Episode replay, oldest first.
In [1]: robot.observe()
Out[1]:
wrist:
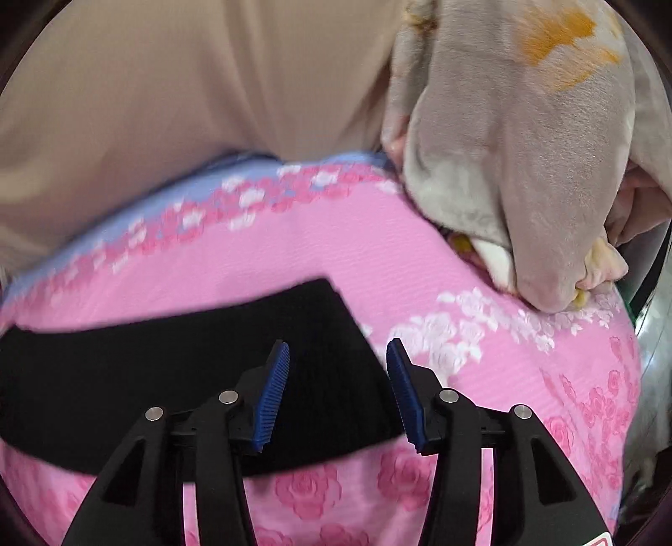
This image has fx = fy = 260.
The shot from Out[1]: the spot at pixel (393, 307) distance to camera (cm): 22.2
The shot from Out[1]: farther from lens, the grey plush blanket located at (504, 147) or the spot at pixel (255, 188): spot at pixel (255, 188)
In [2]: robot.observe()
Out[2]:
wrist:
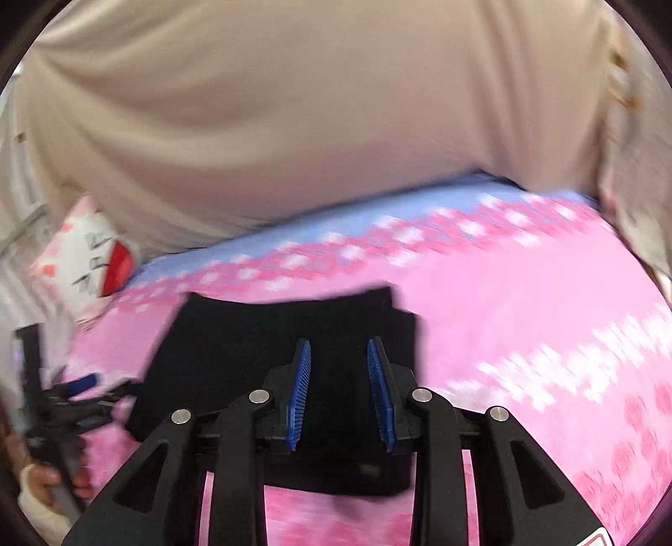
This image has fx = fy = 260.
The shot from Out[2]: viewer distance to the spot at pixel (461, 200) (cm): 40.4
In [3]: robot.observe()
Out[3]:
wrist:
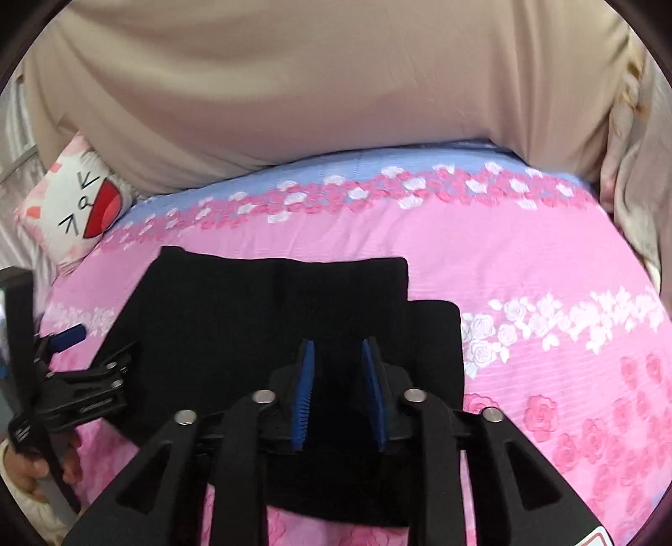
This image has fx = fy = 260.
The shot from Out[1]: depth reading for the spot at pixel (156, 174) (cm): 35.0
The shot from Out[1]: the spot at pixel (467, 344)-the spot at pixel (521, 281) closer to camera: spot at pixel (467, 344)
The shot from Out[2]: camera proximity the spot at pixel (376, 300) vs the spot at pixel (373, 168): spot at pixel (376, 300)
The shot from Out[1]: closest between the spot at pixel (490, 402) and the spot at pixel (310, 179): spot at pixel (490, 402)
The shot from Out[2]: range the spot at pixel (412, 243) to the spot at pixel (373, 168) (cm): 15.6
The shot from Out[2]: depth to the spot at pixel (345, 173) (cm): 42.3
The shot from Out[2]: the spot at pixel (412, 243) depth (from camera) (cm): 36.7
